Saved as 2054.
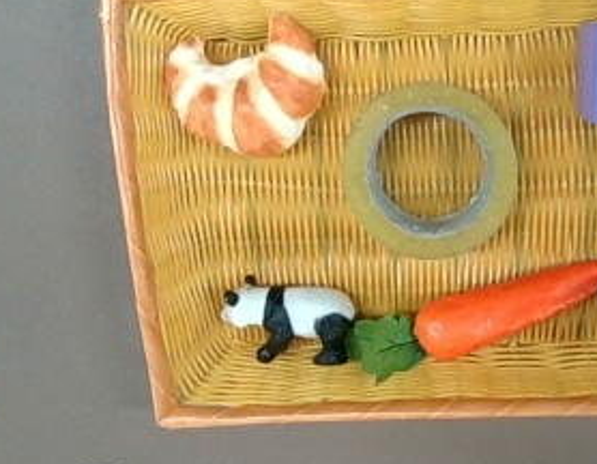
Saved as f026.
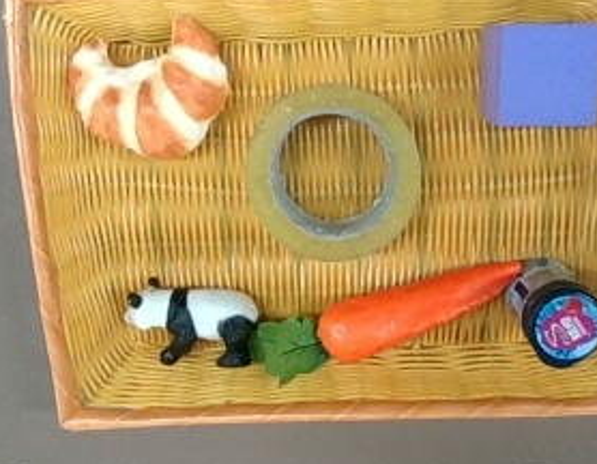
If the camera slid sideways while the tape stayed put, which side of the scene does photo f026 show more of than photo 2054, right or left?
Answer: right
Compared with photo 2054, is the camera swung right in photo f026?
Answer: yes
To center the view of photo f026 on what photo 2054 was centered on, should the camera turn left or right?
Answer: left
